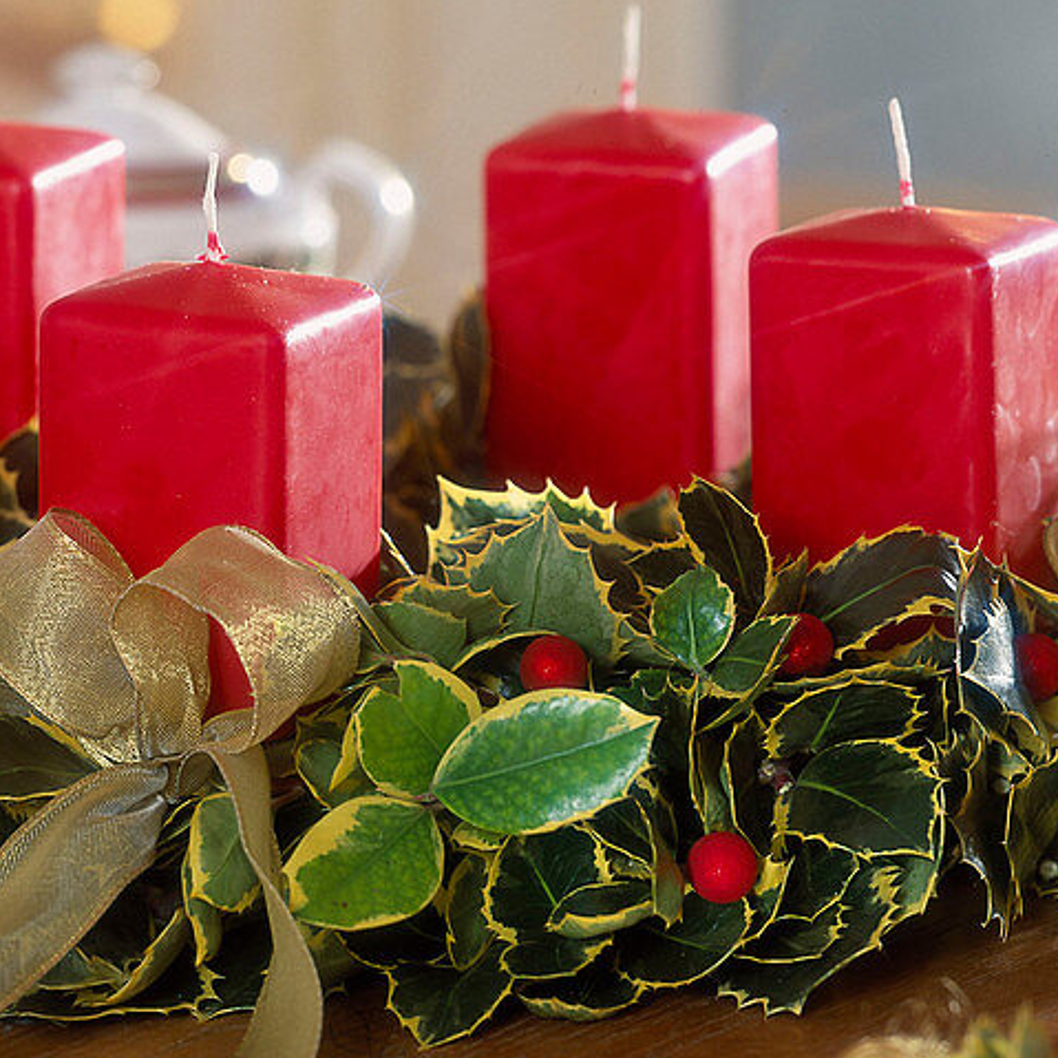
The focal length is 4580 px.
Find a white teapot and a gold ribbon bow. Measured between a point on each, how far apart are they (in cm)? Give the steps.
White teapot: at (244, 180), depth: about 128.1 cm
Gold ribbon bow: at (56, 855), depth: about 94.2 cm
Difference in the image plane: about 15.2 cm
Depth difference = 128.1 - 94.2 = 33.9 cm
Total distance = sqrt(difference in the image plane^2 + depth difference^2) = sqrt(15.2^2 + 33.9^2) = 37.2 cm
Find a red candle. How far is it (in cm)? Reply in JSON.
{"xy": [217, 416], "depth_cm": 96.3}
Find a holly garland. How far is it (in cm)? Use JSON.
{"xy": [385, 771], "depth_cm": 93.3}
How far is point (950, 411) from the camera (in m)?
0.994
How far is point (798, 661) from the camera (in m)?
0.964
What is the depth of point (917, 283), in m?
0.992
